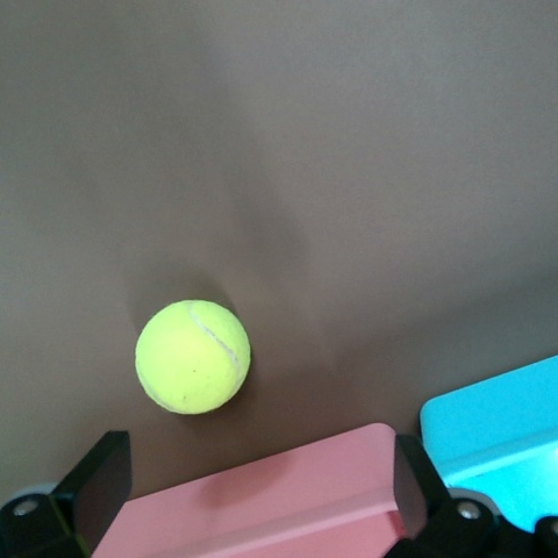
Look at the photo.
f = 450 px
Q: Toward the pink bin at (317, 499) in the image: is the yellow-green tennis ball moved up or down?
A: down
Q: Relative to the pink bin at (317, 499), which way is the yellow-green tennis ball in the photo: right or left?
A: left
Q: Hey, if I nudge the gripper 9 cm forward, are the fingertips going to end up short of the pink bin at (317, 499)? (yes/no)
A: no
